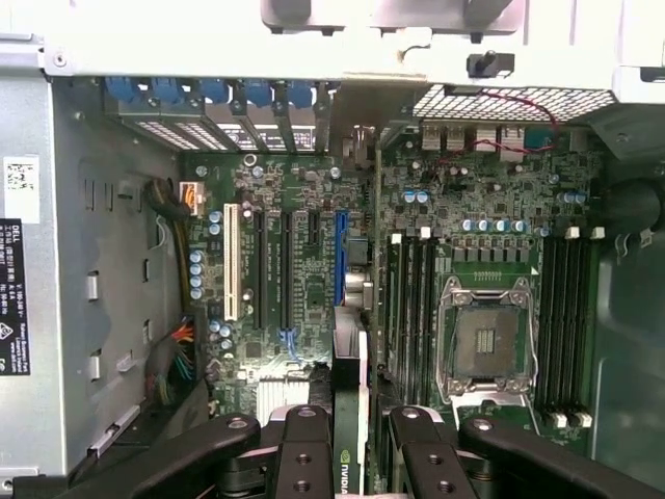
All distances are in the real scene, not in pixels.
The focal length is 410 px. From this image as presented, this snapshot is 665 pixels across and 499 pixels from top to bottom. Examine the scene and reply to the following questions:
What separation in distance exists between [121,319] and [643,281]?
1.108ft

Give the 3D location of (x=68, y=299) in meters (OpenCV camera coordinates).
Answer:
(-0.111, 0.019, 0.171)

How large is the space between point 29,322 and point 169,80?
11.9 centimetres

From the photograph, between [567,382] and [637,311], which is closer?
[637,311]

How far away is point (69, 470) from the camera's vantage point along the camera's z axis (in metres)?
0.172

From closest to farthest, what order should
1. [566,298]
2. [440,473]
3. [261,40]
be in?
[440,473], [261,40], [566,298]

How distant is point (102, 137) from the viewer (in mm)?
195

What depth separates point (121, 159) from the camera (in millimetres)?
215

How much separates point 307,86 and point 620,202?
10.00 inches

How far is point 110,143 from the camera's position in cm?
20.3

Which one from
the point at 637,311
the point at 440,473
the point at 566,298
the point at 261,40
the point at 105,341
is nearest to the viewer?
the point at 440,473

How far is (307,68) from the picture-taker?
0.516 feet

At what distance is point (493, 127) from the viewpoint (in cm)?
28.2

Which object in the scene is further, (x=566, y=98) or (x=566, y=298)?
(x=566, y=298)

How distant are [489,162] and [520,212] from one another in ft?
0.150

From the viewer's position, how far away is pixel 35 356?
0.544 feet

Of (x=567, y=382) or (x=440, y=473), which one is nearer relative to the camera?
(x=440, y=473)

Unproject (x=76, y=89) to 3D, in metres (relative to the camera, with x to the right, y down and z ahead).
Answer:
(-0.109, -0.070, 0.173)

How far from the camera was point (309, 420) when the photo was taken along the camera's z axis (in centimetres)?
10.4

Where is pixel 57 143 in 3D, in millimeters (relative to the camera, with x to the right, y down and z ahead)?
(-109, -44, 161)

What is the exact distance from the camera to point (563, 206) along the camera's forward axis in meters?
0.319

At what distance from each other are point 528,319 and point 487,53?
8.99 inches

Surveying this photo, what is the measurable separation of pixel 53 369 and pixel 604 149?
1.252 feet
